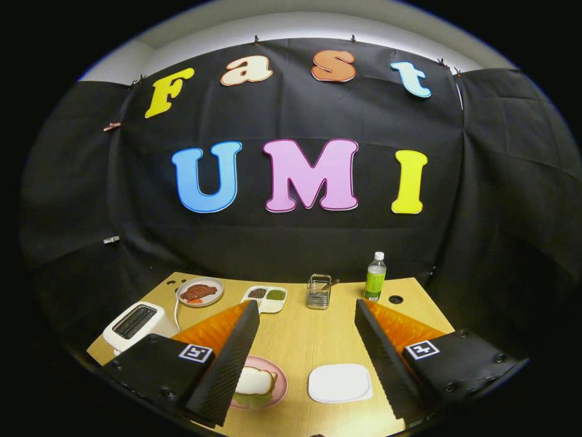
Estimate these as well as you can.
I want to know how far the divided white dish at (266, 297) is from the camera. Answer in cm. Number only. 65.1
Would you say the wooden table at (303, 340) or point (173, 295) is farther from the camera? point (173, 295)
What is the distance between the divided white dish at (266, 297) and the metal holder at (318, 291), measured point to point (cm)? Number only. 19.3
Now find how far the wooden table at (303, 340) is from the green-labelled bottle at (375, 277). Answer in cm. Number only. 30.9
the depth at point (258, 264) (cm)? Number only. 81.7
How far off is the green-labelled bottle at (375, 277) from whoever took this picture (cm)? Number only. 55.4
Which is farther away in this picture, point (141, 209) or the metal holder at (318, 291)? point (141, 209)
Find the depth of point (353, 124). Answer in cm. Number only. 64.7
